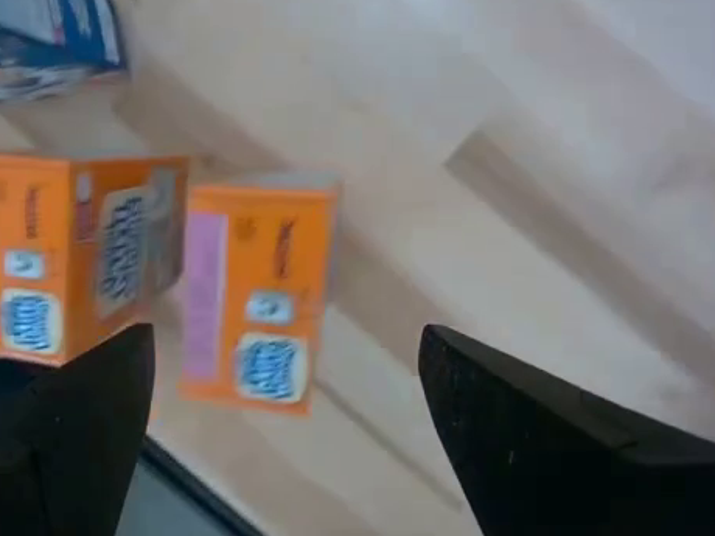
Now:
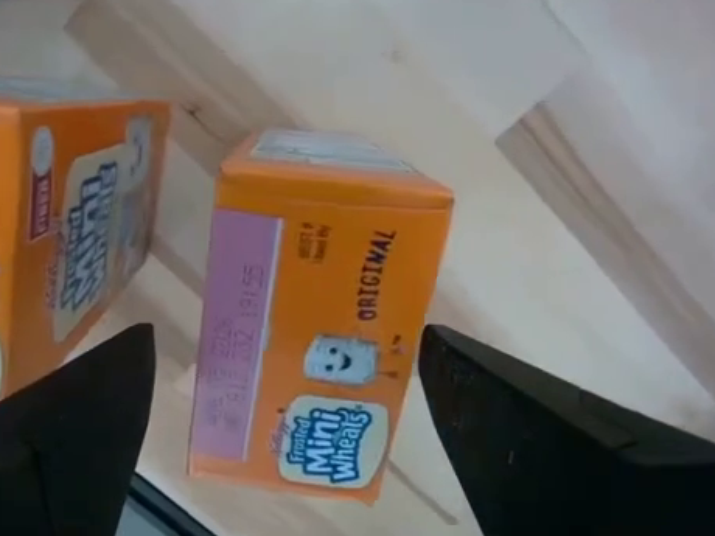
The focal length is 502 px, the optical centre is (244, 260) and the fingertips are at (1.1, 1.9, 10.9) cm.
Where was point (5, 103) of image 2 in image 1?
[63, 159]
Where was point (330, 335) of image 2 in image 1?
[261, 290]
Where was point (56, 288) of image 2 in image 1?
[97, 278]
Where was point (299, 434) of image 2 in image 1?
[247, 361]
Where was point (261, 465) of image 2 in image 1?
[226, 386]
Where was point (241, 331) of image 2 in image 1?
[207, 290]
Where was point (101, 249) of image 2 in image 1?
[133, 259]
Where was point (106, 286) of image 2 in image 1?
[140, 289]
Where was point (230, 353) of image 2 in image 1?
[202, 305]
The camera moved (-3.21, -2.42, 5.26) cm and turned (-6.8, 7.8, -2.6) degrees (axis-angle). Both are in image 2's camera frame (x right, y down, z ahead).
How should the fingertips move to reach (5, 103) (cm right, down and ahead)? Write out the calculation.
Match in image 1: (63, 159)
Lens distortion: small
Without the rotation = (63, 159) rotated by (6.8, -7.8, 2.6) degrees = (-20, 76)
Shift in y = 76 - 103 = -27 px
Pixels from centre = 76 - 260 = -184 px
Depth = (focal length × move down - pixels from centre × move ahead) / shift = (502 × (-2.42) - (-184) × 5.26) / (-27) = (-1214.84 - (-967.84)) / (-27) = -247 / (-27) = 9.1 cm
Right of the camera = (x - centre x) × depth / focal length = (5 - 244) × 9.1 / 502 = -4.3 cm
Down from the camera = (y - centre y) × depth / focal length = (103 - 260) × 9.1 / 502 = -2.8 cm
Offset = (right, down, depth) - fingertips = (-4.3, -2.8, 9.1) - (1.1, 1.9, 10.9) = (-5.4, -4.7, -1.8) cm
Between the fingers? no
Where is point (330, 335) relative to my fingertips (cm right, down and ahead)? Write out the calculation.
Match in image 1: (261, 290)
Lens distortion: small
Without the rotation = (261, 290) rotated by (6.8, -7.8, 2.6) degrees = (192, 229)
Shift in x = 192 - 330 = -138 px
Pixels from centre = 192 - 244 = -52 px
Depth = (focal length × move right - pixels from centre × move ahead) / shift = (502 × (-3.21) - (-52) × 5.26) / (-138) = (-1611.42 - (-273.52)) / (-138) = -1337.9 / (-138) = 9.7 cm
Right of the camera = (x - centre x) × depth / focal length = (330 - 244) × 9.7 / 502 = 1.7 cm
Down from the camera = (y - centre y) × depth / focal length = (335 - 260) × 9.7 / 502 = 1.4 cm
Offset = (right, down, depth) - fingertips = (1.7, 1.4, 9.7) - (1.1, 1.9, 10.9) = (0.6, -0.5, -1.2) cm
Between the fingers? yes
